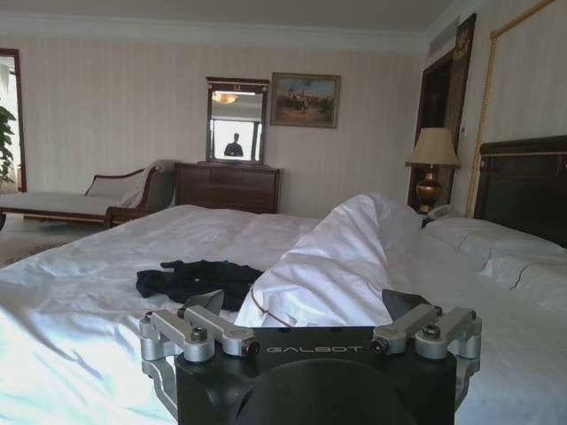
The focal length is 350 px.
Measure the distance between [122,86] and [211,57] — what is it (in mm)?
1135

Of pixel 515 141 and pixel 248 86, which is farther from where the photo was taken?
pixel 248 86

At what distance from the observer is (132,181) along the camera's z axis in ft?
13.893

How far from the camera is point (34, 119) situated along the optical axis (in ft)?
14.072

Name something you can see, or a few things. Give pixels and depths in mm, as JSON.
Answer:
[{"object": "bed", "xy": [80, 266], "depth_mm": 1066}, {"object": "clothes", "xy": [197, 280], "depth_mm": 1016}]

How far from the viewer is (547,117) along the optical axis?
1902 mm

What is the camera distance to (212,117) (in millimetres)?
4167

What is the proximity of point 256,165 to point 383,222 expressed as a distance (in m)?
2.971

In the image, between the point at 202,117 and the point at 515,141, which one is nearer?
the point at 515,141

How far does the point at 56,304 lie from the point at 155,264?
0.332 m

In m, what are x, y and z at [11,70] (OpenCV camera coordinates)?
(-3.543, -1.895, 4.469)

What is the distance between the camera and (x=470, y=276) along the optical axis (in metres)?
1.410

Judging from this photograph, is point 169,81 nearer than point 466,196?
No

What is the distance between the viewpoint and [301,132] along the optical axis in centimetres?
418.8

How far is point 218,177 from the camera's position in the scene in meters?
3.833

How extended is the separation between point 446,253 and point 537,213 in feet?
1.917

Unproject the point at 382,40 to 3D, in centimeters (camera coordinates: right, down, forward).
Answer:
(111.4, -203.4, 398.6)

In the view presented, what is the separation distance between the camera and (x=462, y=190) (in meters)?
2.816
